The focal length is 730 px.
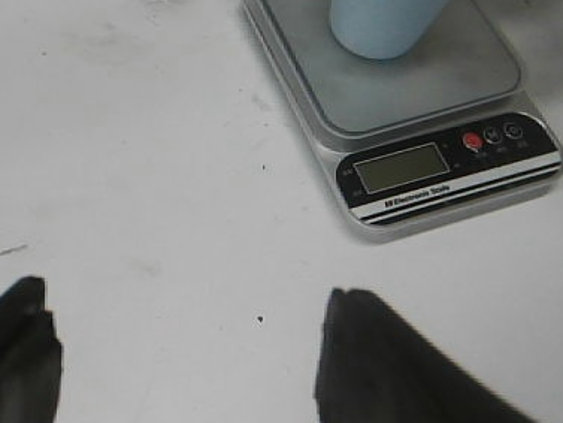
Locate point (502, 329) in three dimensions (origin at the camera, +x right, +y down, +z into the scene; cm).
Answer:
(12.0, 6.4, 42.5)

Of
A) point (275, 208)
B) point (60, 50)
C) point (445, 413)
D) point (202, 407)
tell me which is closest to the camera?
point (445, 413)

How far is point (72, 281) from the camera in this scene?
395mm

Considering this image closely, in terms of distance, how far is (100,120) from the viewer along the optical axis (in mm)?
445

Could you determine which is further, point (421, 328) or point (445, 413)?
point (421, 328)

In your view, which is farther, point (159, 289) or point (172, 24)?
point (172, 24)

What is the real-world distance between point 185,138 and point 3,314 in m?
0.354

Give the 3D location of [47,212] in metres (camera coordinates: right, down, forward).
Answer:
(-0.135, 0.001, 0.412)

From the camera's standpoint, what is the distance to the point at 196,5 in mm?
501

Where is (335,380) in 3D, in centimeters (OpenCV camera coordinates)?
(0.8, 2.6, 11.6)

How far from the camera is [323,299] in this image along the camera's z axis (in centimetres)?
41.4

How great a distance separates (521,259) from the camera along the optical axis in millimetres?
448

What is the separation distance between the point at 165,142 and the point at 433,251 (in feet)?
0.565

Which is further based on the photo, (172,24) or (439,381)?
(172,24)

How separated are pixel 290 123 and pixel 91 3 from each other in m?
0.162

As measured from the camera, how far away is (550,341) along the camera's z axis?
0.427 metres

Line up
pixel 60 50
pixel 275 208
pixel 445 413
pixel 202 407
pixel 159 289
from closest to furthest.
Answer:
pixel 445 413 → pixel 202 407 → pixel 159 289 → pixel 275 208 → pixel 60 50

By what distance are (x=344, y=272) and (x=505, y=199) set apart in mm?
107

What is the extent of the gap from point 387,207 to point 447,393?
339 millimetres

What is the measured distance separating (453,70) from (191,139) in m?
0.166

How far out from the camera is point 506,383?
0.411 meters

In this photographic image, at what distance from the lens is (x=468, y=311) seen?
42.7cm

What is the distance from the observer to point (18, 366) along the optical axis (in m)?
0.097
